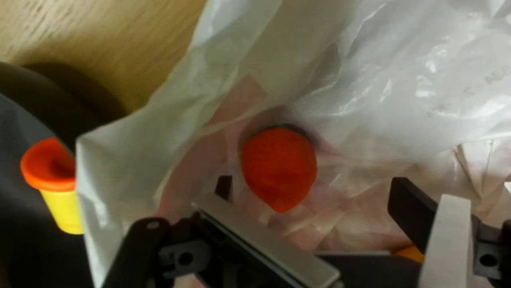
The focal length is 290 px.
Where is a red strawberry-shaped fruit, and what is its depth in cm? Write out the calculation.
Location: (279, 169)
Endpoints: (258, 133), (304, 199)
Size in the image = √((304 - 258)² + (199 - 133)²) = 80 px
Actual size ≈ 4.7 cm
Distance from the camera = focal length · actual size / size in the image = 290 · 4.7 / 80 = 17.0 cm
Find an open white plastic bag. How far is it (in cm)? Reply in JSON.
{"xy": [422, 63], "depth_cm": 14.9}
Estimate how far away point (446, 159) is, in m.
0.177
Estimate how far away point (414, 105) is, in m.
0.160
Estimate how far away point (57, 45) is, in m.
0.178
